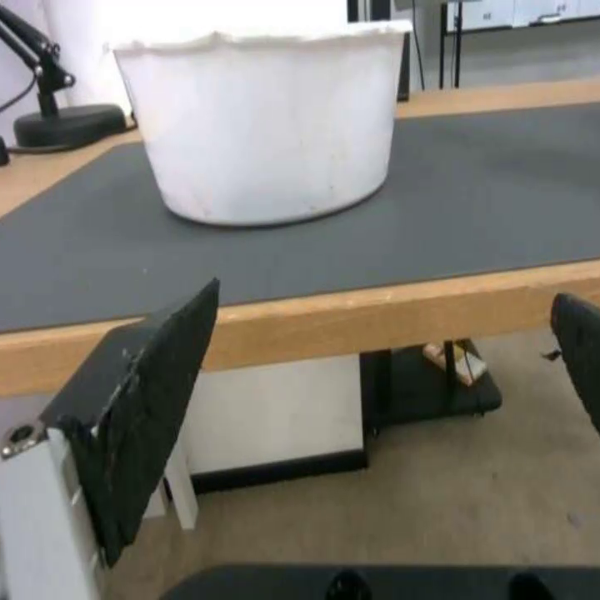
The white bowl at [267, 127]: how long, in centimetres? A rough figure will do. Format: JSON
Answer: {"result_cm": 19}
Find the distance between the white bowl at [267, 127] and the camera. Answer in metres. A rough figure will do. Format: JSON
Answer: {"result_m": 0.27}
